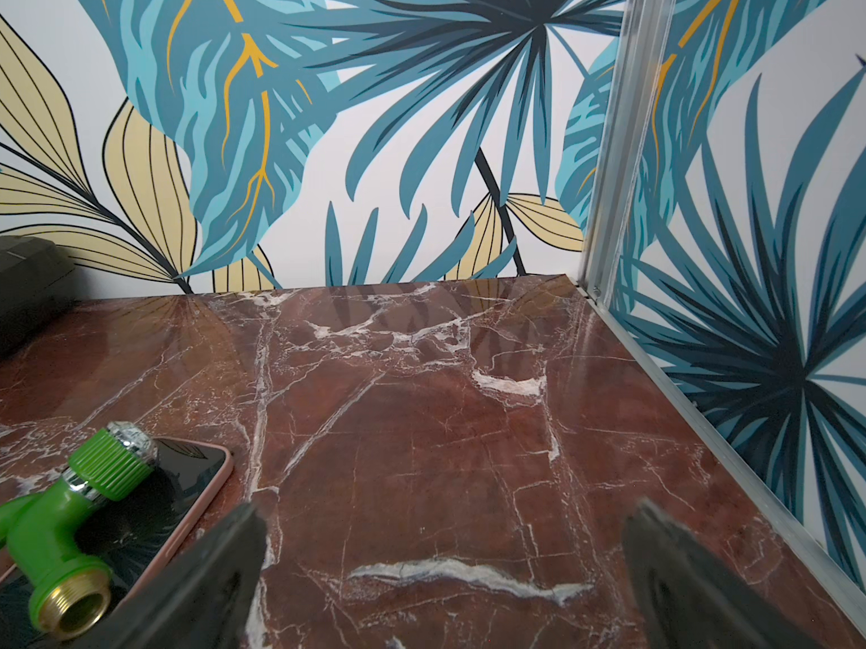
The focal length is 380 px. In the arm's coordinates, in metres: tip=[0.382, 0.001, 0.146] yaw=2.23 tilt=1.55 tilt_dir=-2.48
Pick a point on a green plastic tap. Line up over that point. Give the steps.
Green plastic tap: at (36, 523)
Going straight down, the gripper lands: below the image
Offset right in the image ≈ -0.219 m
Offset up in the image ≈ 0.066 m
Image right, in the arm's axes = (cos(yaw), sin(yaw)) = (cos(2.23), sin(2.23)) = (-0.612, 0.790)
Image up, in the arm's axes = (-sin(yaw), cos(yaw)) = (-0.790, -0.612)
Move = offset right × image right + offset up × image up = -0.219 × (-0.612, 0.790) + 0.066 × (-0.790, -0.612) = (0.082, -0.213) m
New position = tip + move = (0.382, 0.001) + (0.082, -0.213) = (0.464, -0.212) m
Distance to move = √(0.082² + (-0.213)²) = 0.228 m
Lined up to begin with (within 0.02 m)? 0.228 ≥ 0.02, so no
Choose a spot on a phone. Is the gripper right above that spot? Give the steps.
Phone: at (134, 532)
Going straight down, the gripper lands: below the image
Offset right in the image ≈ -0.184 m
Offset up in the image ≈ 0.076 m
Image right, in the arm's axes = (cos(yaw), sin(yaw)) = (cos(2.23), sin(2.23)) = (-0.612, 0.790)
Image up, in the arm's axes = (-sin(yaw), cos(yaw)) = (-0.790, -0.612)
Move = offset right × image right + offset up × image up = -0.184 × (-0.612, 0.790) + 0.076 × (-0.790, -0.612) = (0.053, -0.192) m
New position = tip + move = (0.382, 0.001) + (0.053, -0.192) = (0.435, -0.191) m
Distance to move = √(0.053² + (-0.192)²) = 0.199 m
Lined up (within 0.02 m)? 0.199 ≥ 0.02, so no
